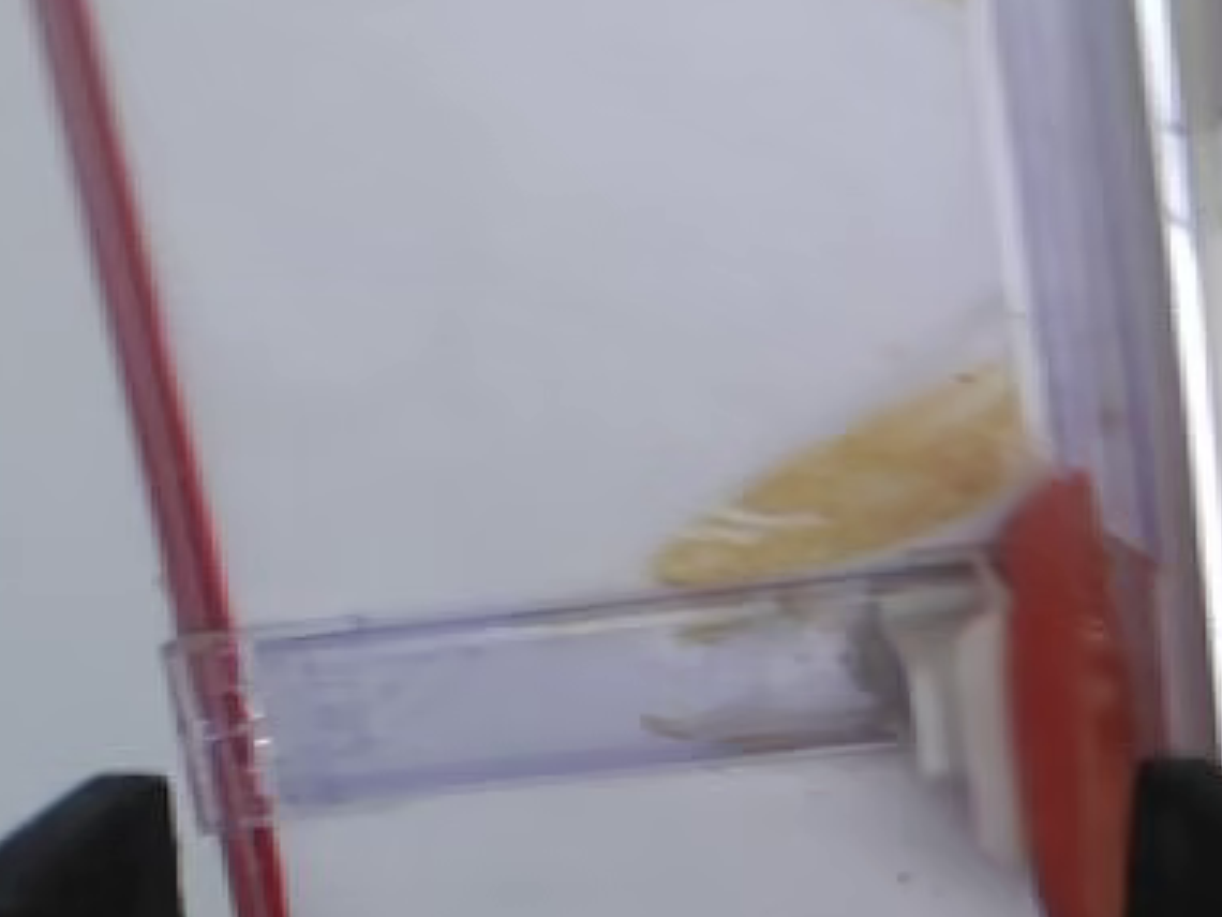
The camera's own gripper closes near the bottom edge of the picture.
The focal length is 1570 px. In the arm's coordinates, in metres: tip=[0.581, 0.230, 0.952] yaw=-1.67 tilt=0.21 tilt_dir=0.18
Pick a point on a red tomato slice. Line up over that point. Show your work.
Red tomato slice: at (1066, 651)
Spot straight below the gripper: (695, 508)
Gap right in the picture ≈ 0.055 m
Gap up in the picture ≈ -0.012 m
Picture right, in the arm's axes = (cos(yaw), sin(yaw)) = (cos(-1.67), sin(-1.67)) = (-0.099, -0.995)
Picture up, in the arm's axes = (-sin(yaw), cos(yaw)) = (0.995, -0.099)
Move = gap right × picture right + gap up × picture up = 0.055 × (-0.099, -0.995) + (-0.012) × (0.995, -0.099) = (-0.017, -0.054) m
Goal = tip + move = (0.581, 0.230) + (-0.017, -0.054) = (0.564, 0.176) m
Length of the move = √((-0.017)² + (-0.054)²) = 0.057 m
Already lined up (within 0.02 m)? 0.057 ≥ 0.02, so no
